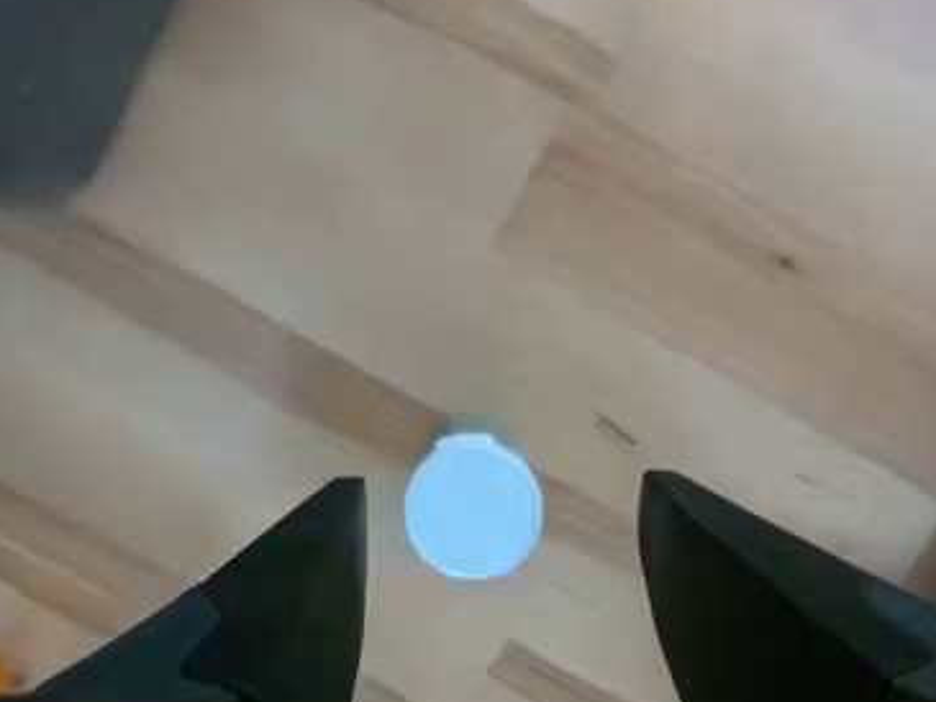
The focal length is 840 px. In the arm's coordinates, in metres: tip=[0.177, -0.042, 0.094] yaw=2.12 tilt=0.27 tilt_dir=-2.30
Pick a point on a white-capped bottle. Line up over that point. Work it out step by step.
White-capped bottle: pixel (473, 508)
Spot straight below the gripper: (516, 453)
Gap right in the picture ≈ -0.007 m
Gap up in the picture ≈ -0.010 m
Picture right, in the arm's axes = (cos(yaw), sin(yaw)) = (cos(2.12), sin(2.12)) = (-0.522, 0.853)
Picture up, in the arm's axes = (-sin(yaw), cos(yaw)) = (-0.853, -0.522)
Move = gap right · picture right + gap up · picture up = -0.007 · (-0.522, 0.853) + (-0.010) · (-0.853, -0.522) = (0.012, -0.001) m
Goal = tip + move = (0.177, -0.042) + (0.012, -0.001) = (0.189, -0.043) m
Distance to move = √(0.012² + (-0.001)²) = 0.012 m
Lined up before moving (within 0.02 m)? 0.012 < 0.02, so yes
